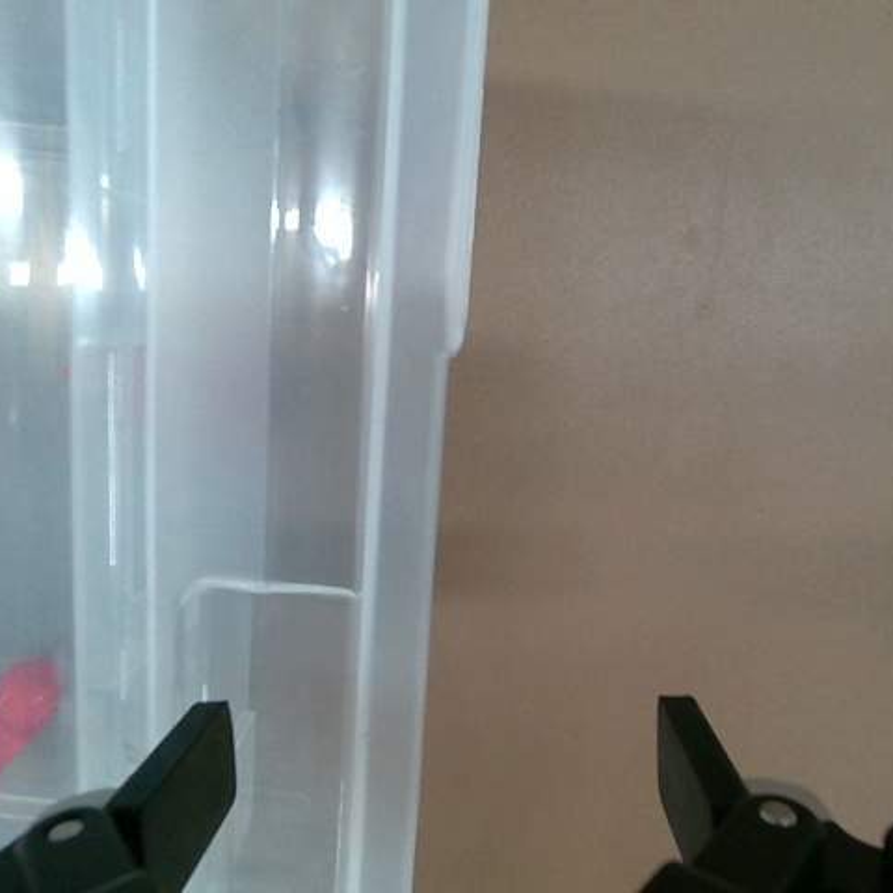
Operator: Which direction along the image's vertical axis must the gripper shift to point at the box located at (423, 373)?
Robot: up
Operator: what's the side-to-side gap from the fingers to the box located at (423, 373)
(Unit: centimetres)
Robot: left 0.5 cm
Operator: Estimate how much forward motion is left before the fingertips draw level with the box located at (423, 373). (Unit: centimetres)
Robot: approximately 0.8 cm
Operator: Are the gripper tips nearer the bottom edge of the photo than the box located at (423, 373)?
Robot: yes
